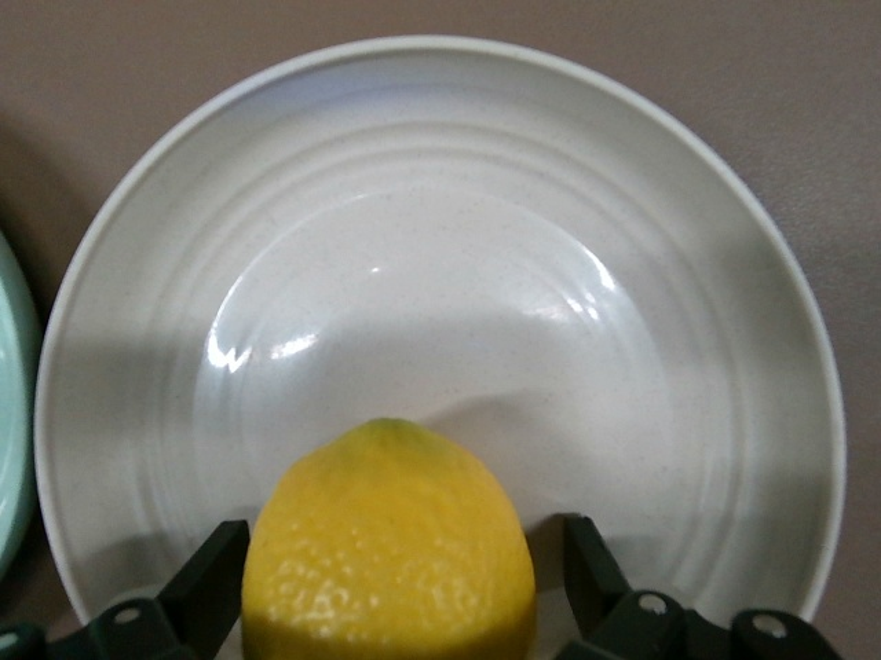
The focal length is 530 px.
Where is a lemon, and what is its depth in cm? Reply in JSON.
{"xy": [390, 553], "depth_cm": 9.6}
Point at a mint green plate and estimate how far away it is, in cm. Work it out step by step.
Position in the image: (19, 326)
Edges: (20, 271), (20, 543)
Span in the image = 543 - 271 = 272 px
Physical span: about 7.6 cm
Depth = focal length * physical span / span in the image = 530 * 7.6 / 272 = 14.8 cm
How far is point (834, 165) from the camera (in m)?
0.13
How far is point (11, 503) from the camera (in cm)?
14.4
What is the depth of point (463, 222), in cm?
13.9
